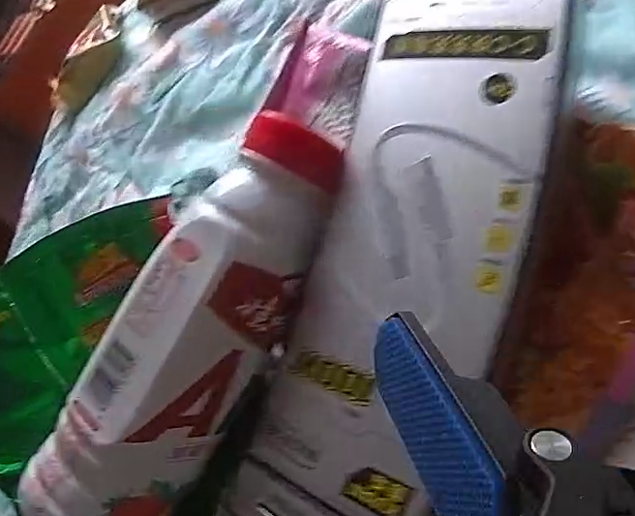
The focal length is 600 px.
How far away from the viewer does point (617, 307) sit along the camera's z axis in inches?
6.95

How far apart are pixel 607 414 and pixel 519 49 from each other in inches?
4.69

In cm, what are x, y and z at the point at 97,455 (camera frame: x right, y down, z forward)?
(-7.9, 7.7, 20.7)

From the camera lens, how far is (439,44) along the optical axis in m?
0.201

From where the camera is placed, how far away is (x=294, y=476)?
191 millimetres

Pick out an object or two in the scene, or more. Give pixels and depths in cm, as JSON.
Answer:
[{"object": "orange-red packet", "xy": [613, 265], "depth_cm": 17.9}]

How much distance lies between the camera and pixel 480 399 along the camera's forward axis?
0.094 m

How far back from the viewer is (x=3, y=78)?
0.884m

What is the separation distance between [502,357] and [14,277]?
22.5 centimetres

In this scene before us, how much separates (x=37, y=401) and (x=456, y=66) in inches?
9.51

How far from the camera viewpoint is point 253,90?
32.7cm

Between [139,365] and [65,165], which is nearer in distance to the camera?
[139,365]

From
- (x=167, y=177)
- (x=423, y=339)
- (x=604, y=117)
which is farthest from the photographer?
(x=167, y=177)

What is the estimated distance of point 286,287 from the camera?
0.214m

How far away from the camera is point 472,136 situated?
18.5 cm

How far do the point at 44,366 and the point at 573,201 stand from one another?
24.4 centimetres

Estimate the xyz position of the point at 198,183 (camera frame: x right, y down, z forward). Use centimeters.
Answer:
(-6.5, -4.1, 32.0)

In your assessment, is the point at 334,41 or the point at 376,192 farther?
the point at 334,41
